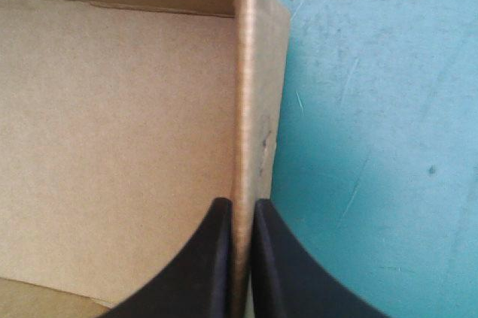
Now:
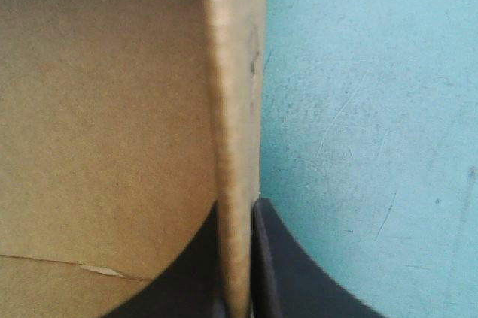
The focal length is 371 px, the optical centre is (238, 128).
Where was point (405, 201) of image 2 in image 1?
[380, 171]
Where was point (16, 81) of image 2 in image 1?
out of view
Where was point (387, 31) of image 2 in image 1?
out of view
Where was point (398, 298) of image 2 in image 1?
hidden
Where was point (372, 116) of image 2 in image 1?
[331, 34]
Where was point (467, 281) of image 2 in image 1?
[469, 288]
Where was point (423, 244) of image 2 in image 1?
[405, 236]
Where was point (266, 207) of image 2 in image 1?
on the gripper
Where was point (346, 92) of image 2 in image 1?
out of view
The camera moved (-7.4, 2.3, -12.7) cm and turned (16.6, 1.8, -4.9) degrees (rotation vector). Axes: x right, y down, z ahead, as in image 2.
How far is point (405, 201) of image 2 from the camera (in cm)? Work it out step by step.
Match in image 1: (380, 171)
Lens distortion: small
Corrected for the turn = (380, 171) rotated by (-16.6, -1.8, 4.9) degrees = (369, 299)
Disparity in y = 299 - 201 = 98 px
Pixels from centre = 299 - 128 = 171 px
Depth = (focal length · move down - pixels from centre · move ahead) / disparity = (371 · 2.3 - 171 · (-12.7)) / 98 = (853.3 - (-2171.7)) / 98 = 3025 / 98 = 30.9 cm
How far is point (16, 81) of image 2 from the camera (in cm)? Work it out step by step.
Match in image 1: out of view, so can't triangulate
Estimated depth ≈ 18.6 cm
